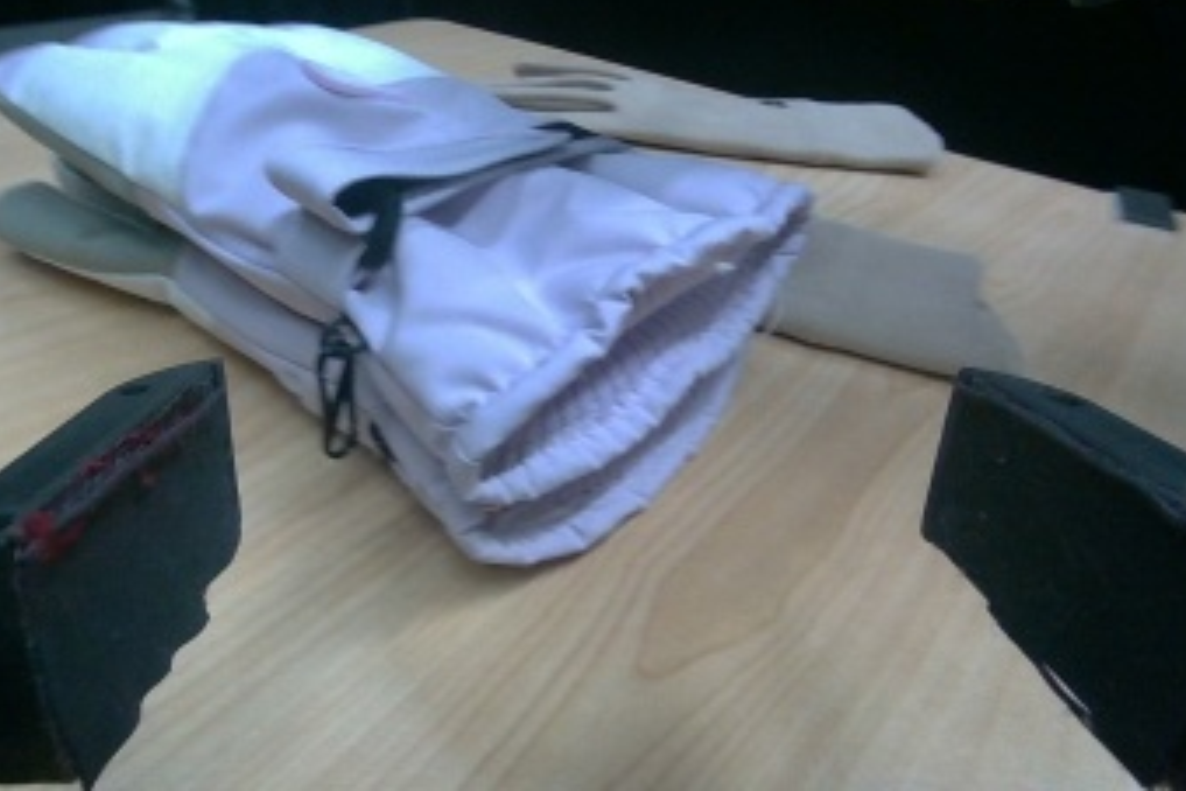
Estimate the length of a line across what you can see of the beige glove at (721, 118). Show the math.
Actual span: about 23.3 cm
Endpoints: (491, 88), (942, 148)
Span in pixels = sqrt((942 - 491)^2 + (148 - 88)^2) = 455 px
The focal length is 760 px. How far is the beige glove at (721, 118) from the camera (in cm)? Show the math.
Depth = focal length * actual span / span in pixels = 760 * 23.3 / 455 = 38.9 cm
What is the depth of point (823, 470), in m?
0.195
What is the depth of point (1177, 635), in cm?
6.3
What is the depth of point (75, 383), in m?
0.209
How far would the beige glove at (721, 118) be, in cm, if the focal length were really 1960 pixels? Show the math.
Depth = focal length * actual span / span in pixels = 1960 * 23.3 / 455 = 100.4 cm
